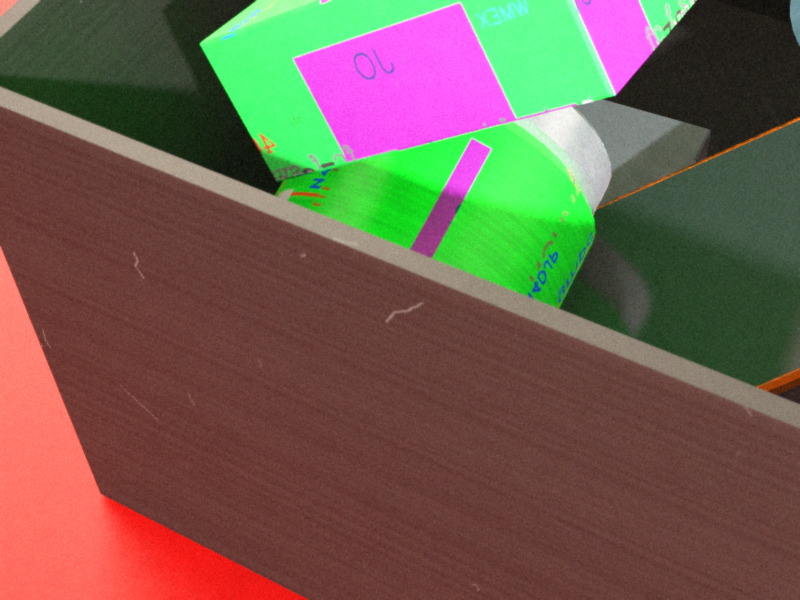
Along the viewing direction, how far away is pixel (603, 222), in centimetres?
43.6 cm
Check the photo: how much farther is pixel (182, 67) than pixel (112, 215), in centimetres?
7.4 cm
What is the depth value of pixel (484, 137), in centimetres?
36.7 cm
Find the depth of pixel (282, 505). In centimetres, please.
37.6 cm
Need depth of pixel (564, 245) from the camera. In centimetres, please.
38.0 cm
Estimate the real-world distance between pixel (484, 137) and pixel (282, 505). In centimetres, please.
10.9 cm
